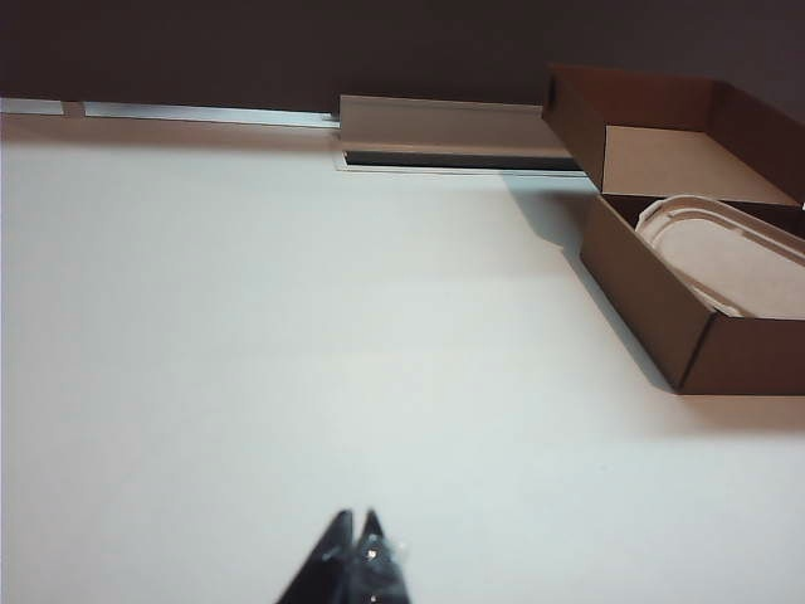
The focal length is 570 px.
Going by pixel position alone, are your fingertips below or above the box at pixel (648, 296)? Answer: below
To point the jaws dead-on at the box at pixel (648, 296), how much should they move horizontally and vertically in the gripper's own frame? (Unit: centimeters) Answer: right 17.7, down 11.7
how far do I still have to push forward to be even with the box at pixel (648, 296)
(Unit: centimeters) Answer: 30.3
